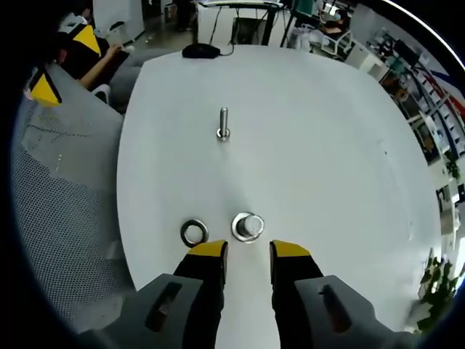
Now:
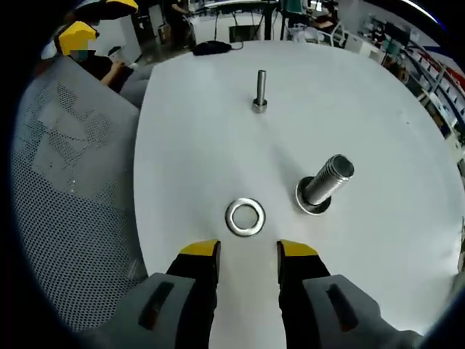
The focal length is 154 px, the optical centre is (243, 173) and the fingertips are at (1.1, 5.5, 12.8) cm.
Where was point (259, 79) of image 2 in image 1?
[222, 115]
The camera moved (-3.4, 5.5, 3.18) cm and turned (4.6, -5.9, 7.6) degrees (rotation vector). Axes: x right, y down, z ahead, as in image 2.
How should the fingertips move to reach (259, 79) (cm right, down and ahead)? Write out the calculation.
In image 1: (222, 115)
Lens distortion: too large to triangulate
Estimated depth: about 15.2 cm
Right of the camera: about 1.8 cm
Down from the camera: about -10.8 cm
From the fingertips = (right, down, depth) - fingertips = (1.8, -10.8, 15.2) - (1.1, 5.5, 12.8) = (0.7, -16.3, 2.4) cm
Would the fingertips close on that exact spot? no
